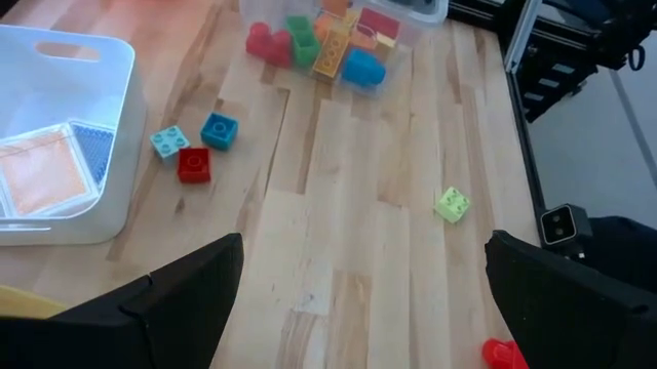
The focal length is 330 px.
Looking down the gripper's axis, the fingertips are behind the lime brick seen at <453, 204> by 28 centimeters.
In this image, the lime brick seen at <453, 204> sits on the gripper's right.
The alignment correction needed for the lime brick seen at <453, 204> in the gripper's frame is 14 centimeters to the right and 10 centimeters down.
